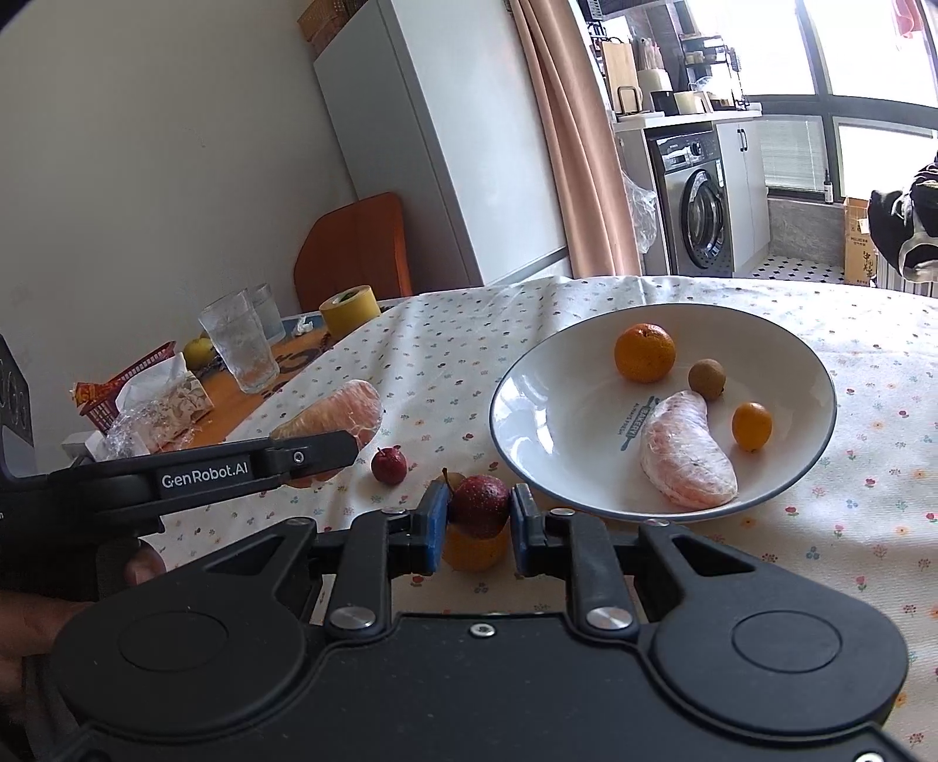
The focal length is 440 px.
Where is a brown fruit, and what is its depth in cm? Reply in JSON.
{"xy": [708, 377], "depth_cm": 24.3}
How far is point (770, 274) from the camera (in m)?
1.92
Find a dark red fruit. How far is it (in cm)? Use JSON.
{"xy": [480, 503], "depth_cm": 12.5}
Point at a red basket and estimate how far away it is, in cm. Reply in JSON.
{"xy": [105, 411], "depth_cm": 52.2}
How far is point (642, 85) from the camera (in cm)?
155.9
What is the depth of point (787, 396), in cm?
21.3
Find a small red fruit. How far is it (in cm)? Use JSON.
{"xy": [388, 464], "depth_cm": 27.8}
